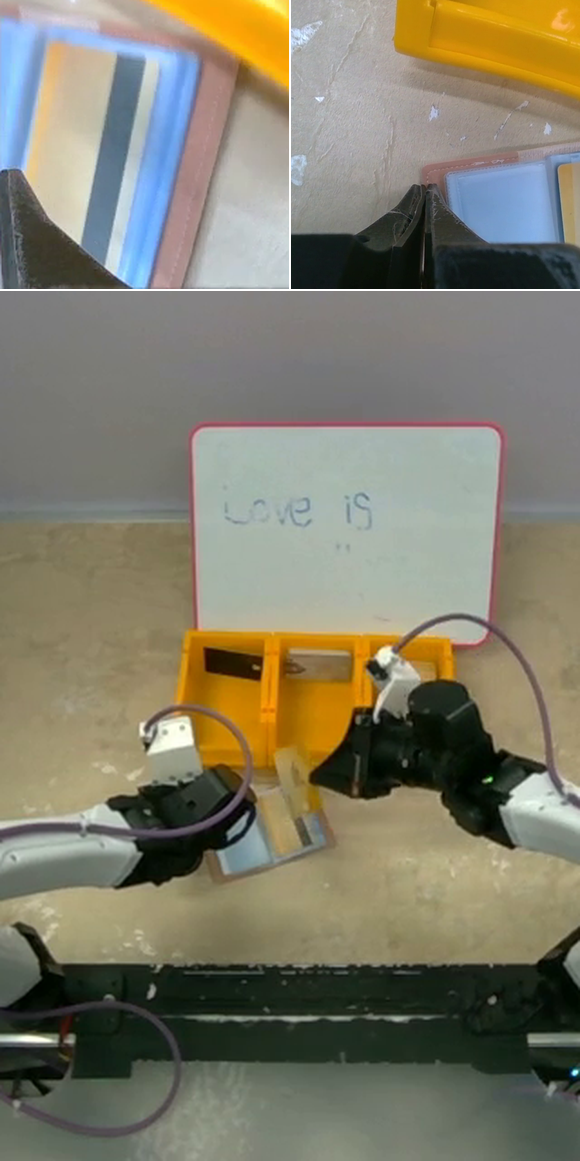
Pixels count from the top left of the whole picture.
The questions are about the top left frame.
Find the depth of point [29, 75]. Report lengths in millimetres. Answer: 267
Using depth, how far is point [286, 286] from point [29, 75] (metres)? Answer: 0.132
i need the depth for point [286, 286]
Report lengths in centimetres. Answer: 22.5
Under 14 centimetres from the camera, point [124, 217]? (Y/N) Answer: N
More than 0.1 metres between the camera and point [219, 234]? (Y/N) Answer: Y
